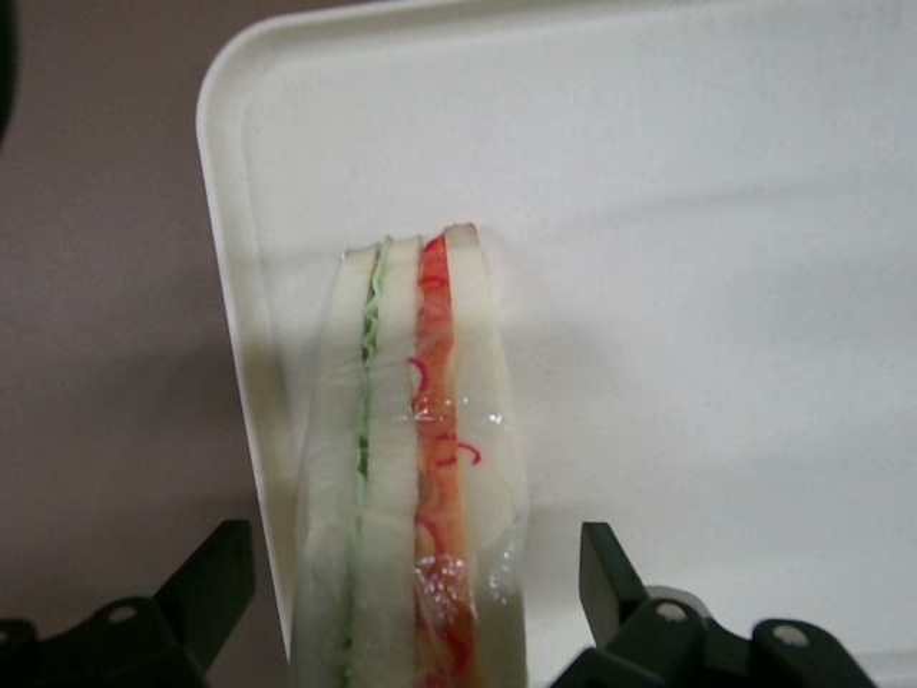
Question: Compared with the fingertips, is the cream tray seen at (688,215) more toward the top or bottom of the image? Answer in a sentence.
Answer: The cream tray seen at (688,215) is nearer the top of the image than the fingertips.

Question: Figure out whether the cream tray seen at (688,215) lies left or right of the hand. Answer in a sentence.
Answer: To bring the tool in line with the cream tray seen at (688,215), nudge it right.

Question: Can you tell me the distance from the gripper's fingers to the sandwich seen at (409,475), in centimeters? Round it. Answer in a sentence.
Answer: Measured at the fingertips, my distance to the sandwich seen at (409,475) is 4 cm.

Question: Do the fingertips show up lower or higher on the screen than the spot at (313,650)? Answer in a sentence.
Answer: In the picture, the fingertips appear higher than the spot at (313,650).

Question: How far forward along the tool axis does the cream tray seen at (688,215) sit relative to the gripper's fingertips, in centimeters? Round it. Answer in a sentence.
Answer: The approach-axis offset between the TCP and the cream tray seen at (688,215) is 4 cm.

